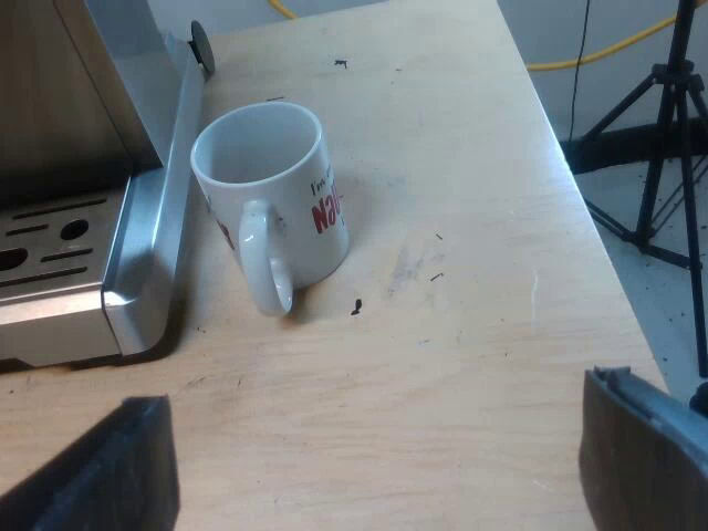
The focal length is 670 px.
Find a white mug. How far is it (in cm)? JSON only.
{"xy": [271, 200], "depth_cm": 39.2}
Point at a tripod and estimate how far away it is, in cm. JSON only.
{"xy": [653, 187], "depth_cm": 128.3}
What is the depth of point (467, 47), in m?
0.621
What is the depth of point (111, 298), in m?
0.398
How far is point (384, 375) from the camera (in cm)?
39.6
